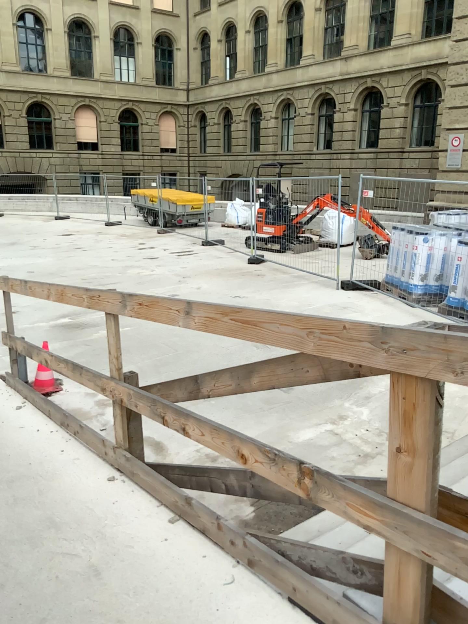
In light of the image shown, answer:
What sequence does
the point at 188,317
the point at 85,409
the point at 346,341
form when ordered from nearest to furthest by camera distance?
the point at 346,341
the point at 188,317
the point at 85,409

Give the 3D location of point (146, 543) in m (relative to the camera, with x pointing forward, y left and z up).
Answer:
(2.32, 0.40, -1.05)

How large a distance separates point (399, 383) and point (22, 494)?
233cm

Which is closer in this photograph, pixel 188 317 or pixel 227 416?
pixel 188 317

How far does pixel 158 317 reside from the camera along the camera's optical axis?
7.69 feet

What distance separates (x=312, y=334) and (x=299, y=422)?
10.3ft

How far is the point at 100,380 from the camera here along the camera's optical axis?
3.00m

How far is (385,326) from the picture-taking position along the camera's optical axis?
4.64 feet

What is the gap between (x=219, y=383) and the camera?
234 cm

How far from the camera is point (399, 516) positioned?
4.71 ft

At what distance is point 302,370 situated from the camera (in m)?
1.90

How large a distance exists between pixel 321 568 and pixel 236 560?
1.20 feet

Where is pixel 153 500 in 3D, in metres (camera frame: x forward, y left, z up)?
(2.67, 0.42, -0.98)

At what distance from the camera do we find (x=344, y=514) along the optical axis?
162cm

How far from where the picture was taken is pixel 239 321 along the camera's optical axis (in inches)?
74.4

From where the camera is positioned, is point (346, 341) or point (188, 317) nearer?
point (346, 341)

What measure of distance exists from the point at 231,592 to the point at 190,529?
1.57ft

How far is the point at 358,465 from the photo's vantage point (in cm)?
397

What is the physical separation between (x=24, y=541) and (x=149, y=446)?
5.94 ft

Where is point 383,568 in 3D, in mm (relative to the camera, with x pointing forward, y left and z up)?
(1771, -507, -885)

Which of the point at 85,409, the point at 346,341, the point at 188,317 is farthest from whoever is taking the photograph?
the point at 85,409

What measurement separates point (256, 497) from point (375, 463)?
3.51 feet
